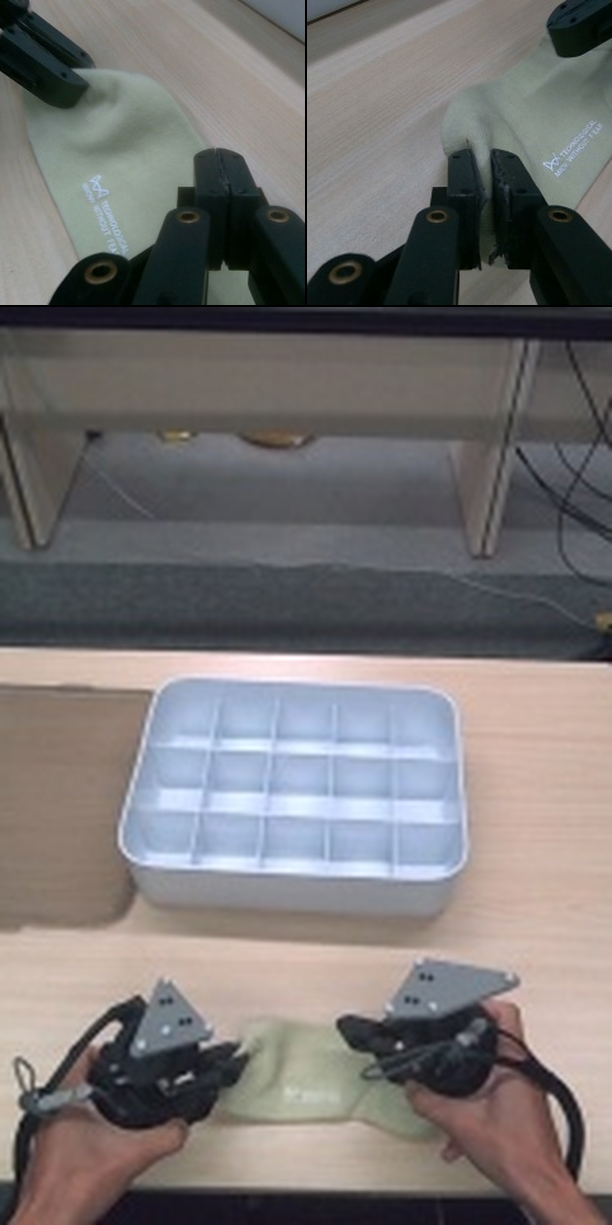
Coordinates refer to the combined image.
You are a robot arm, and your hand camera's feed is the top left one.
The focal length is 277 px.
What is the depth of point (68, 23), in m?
0.241
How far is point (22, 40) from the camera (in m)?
0.124
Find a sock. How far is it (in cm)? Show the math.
Position in the image: (112, 153)
Edges: (48, 189), (190, 126)
Size in the image = sqrt((190 - 48)^2 + (189 - 126)^2) = 155 px
Actual size: about 8.5 cm
Distance = focal length * actual size / size in the image = 277 * 8.5 / 155 = 15.2 cm
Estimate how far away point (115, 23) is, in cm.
23.7
